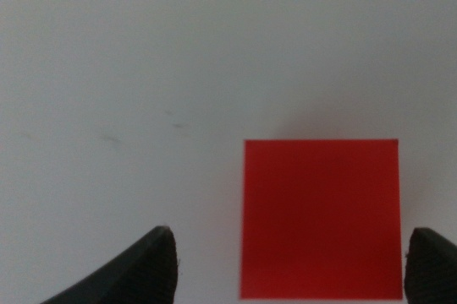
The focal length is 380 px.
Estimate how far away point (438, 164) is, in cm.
16.8
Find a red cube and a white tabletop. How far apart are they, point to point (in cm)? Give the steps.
Red cube: at (320, 217), depth: about 12.0 cm
White tabletop: at (127, 100), depth: about 17.5 cm
Offset across the image: about 9.2 cm
Depth offset = 17.5 - 12.0 = 5.5 cm
Total distance = sqrt(offset across the image^2 + depth offset^2) = sqrt(9.2^2 + 5.5^2) = 10.7 cm
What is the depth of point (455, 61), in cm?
17.3
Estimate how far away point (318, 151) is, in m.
0.125
